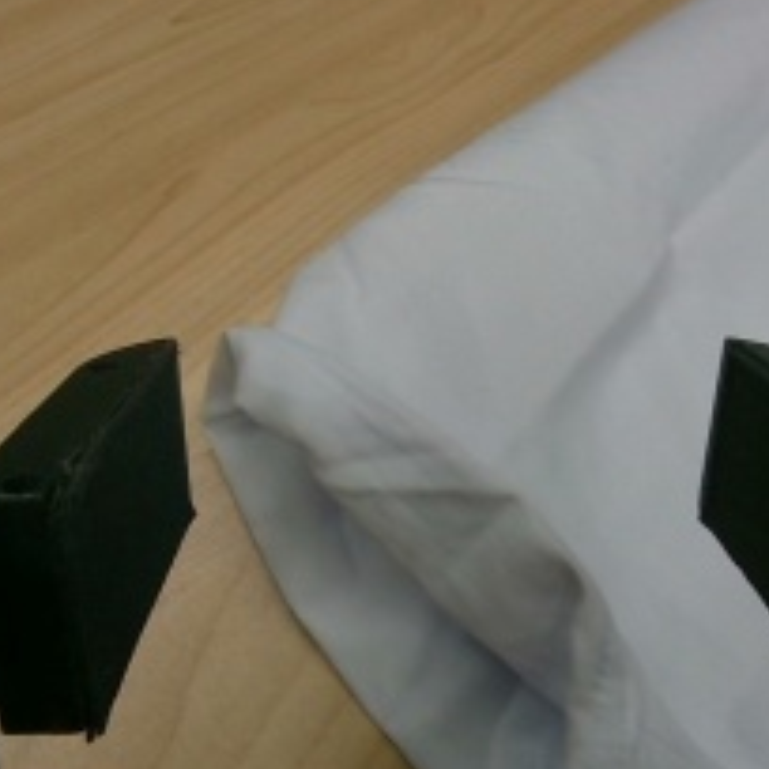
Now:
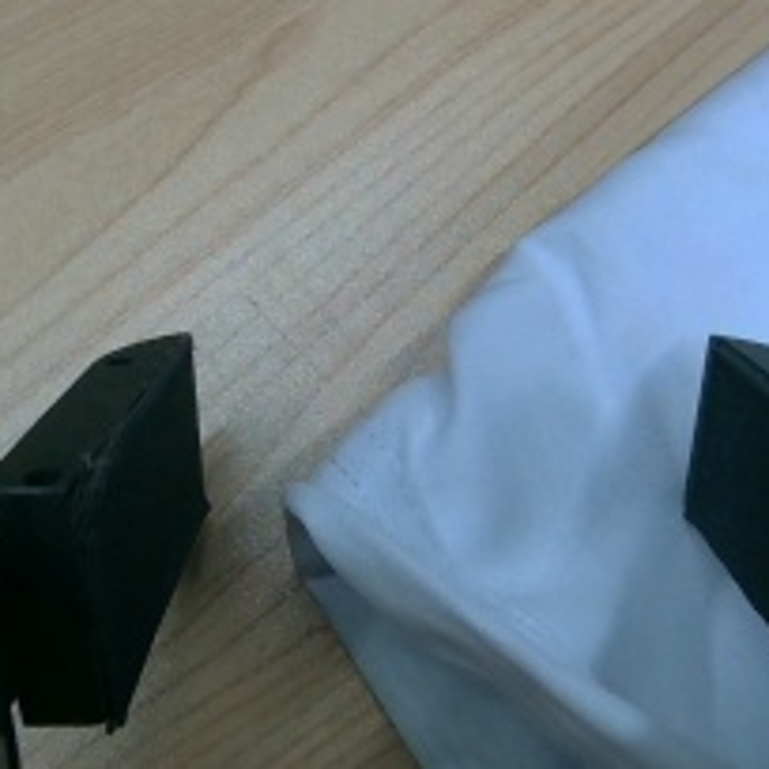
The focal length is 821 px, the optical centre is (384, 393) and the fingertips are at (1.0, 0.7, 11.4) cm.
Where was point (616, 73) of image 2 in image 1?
[382, 190]
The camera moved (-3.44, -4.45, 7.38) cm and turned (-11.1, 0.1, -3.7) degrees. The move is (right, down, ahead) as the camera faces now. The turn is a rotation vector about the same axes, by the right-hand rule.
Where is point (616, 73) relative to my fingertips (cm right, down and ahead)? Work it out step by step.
In image 1: (382, 190)
Lens distortion: small
Corrected for the turn = (382, 190) rotated by (11.1, -0.1, 3.7) degrees = (400, 11)
Shift in x = 400 − 616 = -216 px
Pixels from centre = 400 − 384 = 16 px
Depth = (focal length × move right − pixels from centre × move ahead) / shift = (821 × (-3.44) − 16 × 7.38) / (-216) = (-2824.24 − 118.08) / (-216) = -2942.32 / (-216) = 13.6 cm
Right of the camera = (x − centre x) × depth / focal length = (616 − 384) × 13.6 / 821 = 3.8 cm
Down from the camera = (y − centre y) × depth / focal length = (73 − 393) × 13.6 / 821 = -5.3 cm
From the fingertips = (right, down, depth) − fingertips = (3.8, -5.3, 13.6) − (1.0, 0.7, 11.4) = (2.8, -6.0, 2.2) cm
Between the fingers? no
